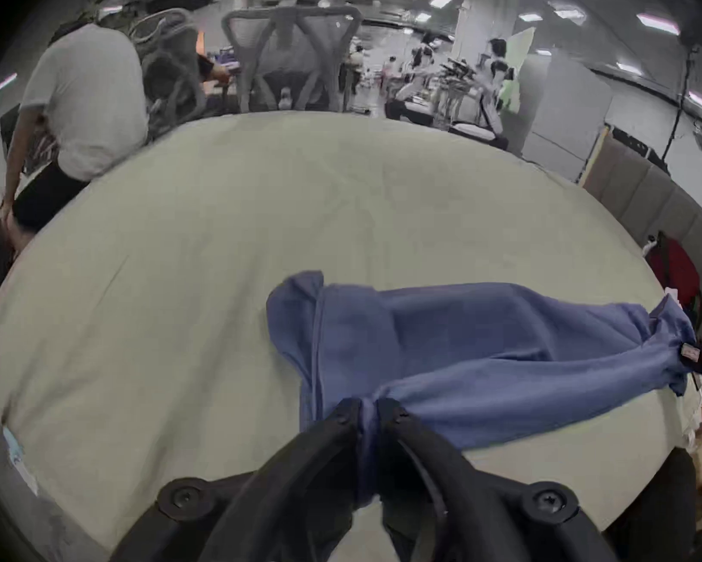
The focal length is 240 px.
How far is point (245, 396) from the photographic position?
0.452 feet

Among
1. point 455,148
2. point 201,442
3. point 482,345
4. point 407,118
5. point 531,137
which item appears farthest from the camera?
point 407,118

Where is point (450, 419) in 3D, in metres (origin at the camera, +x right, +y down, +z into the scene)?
(0.056, 0.078, 0.117)

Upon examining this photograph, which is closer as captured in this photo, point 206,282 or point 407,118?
point 206,282

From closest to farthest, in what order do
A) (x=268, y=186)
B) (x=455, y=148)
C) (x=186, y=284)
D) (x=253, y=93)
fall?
(x=186, y=284) → (x=268, y=186) → (x=455, y=148) → (x=253, y=93)

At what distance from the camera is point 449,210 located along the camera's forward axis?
0.329 metres

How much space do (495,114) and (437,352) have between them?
10.535 ft

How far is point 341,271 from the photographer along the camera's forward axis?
0.220 meters

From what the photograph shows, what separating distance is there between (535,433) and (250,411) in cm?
20.1

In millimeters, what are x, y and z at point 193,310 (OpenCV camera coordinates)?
(-132, 23, 178)

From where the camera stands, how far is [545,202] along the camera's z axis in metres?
0.464

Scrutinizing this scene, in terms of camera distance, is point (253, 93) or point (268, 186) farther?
point (253, 93)

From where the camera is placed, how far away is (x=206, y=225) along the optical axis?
0.258 metres

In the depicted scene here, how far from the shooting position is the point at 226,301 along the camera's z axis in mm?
187

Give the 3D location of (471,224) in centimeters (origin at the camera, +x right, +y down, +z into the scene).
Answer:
(16.6, -8.1, 31.0)

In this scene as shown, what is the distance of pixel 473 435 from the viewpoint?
0.384 feet

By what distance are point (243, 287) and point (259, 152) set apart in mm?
371

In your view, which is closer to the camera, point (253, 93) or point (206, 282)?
point (206, 282)

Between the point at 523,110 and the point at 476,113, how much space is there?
64.7cm

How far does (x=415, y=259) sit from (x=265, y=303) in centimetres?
15.0

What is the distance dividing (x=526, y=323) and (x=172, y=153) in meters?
0.779

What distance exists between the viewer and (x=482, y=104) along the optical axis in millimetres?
2093

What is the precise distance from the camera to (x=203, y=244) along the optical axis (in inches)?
9.21
